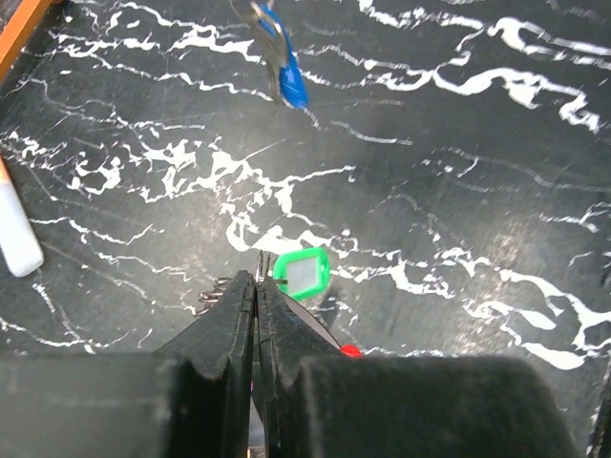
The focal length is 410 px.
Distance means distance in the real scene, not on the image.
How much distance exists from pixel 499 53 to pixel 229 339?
28.0 centimetres

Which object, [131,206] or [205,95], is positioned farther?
[205,95]

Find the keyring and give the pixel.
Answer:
(263, 262)

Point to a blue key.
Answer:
(285, 70)

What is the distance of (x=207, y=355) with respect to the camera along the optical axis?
0.242 ft

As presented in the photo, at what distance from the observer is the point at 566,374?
218 millimetres

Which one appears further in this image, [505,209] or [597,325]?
[505,209]

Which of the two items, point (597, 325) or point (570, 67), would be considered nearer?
point (597, 325)

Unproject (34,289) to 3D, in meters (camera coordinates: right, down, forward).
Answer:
(-0.185, 0.042, 0.263)

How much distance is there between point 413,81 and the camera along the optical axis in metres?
0.283

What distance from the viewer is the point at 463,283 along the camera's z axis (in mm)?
237

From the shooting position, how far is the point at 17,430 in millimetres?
27

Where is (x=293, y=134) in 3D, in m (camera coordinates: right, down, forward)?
(-0.009, -0.064, 0.279)

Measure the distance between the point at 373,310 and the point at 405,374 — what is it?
20.9cm

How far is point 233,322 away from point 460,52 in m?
0.266

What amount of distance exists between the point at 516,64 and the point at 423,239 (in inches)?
5.24

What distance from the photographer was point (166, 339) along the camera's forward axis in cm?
24.3

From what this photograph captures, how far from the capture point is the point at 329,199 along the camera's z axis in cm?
26.1

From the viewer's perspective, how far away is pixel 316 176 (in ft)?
0.877
